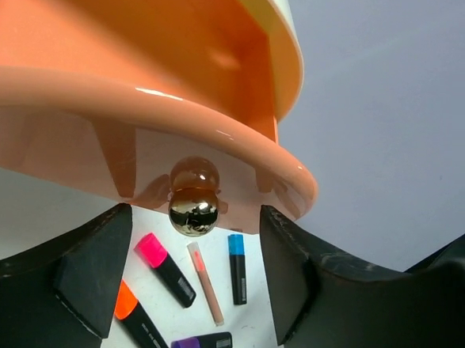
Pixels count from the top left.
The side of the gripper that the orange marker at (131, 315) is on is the left.
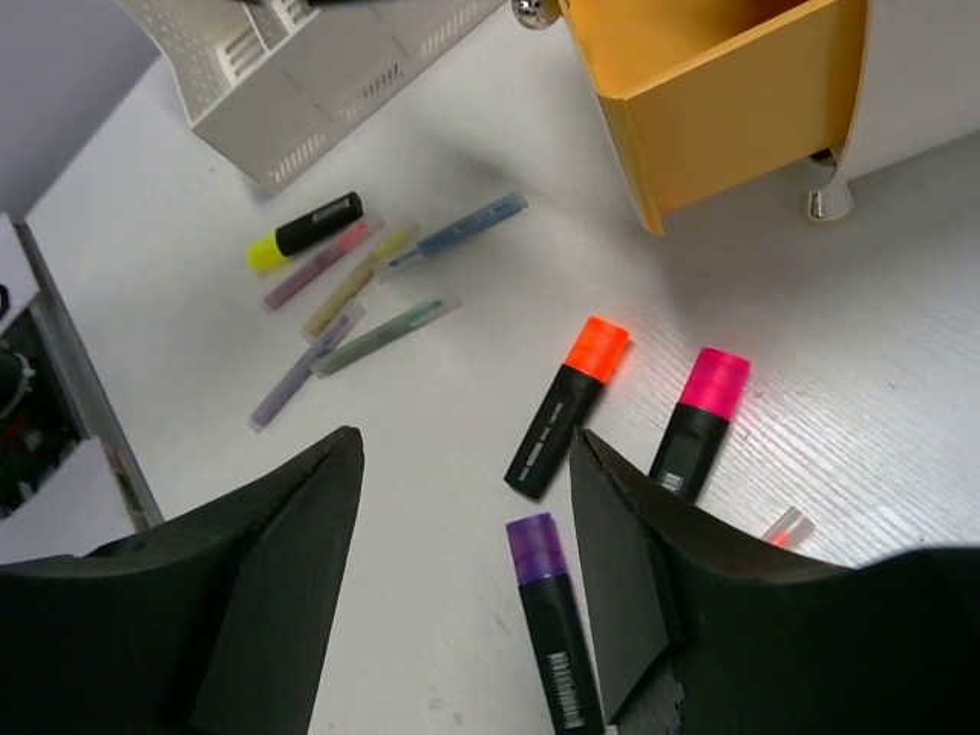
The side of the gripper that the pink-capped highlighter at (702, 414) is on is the right.
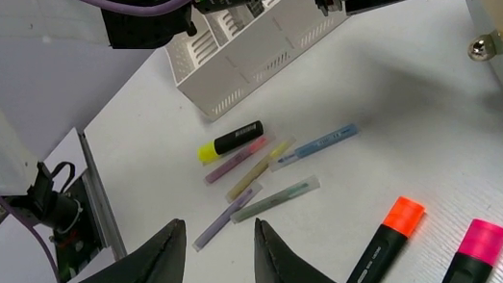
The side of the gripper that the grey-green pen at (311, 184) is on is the right.
